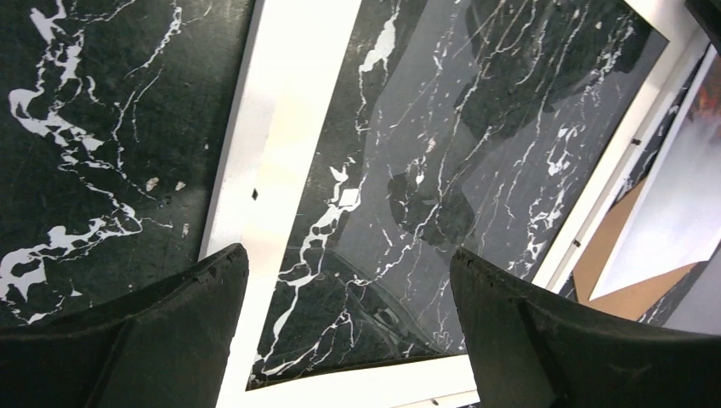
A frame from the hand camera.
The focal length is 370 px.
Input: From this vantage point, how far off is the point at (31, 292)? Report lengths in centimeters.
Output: 16.3 cm.
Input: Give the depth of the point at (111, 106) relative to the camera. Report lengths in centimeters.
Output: 14.6 cm.
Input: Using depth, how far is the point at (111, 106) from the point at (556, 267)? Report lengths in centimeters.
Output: 37.2 cm.
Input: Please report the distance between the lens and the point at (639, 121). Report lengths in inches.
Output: 12.2 in.
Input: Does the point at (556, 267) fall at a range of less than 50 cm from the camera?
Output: Yes.
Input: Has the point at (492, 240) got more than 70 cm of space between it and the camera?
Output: No.
